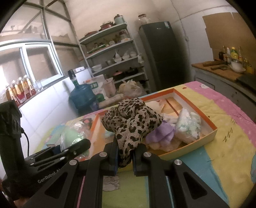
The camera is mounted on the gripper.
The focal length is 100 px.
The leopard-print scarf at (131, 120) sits 10.6 centimeters from the camera.
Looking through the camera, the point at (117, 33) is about 166.0 centimeters away.
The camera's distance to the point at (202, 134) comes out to 16.4 centimeters.
